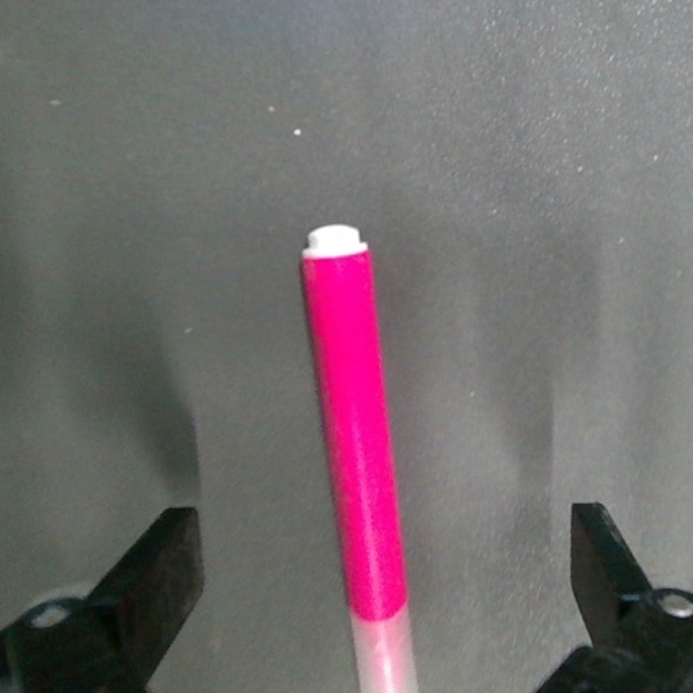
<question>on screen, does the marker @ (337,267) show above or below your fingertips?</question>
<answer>Above.</answer>
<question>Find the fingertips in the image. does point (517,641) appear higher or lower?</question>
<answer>Lower.</answer>
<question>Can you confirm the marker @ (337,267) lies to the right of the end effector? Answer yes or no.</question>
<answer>No.</answer>
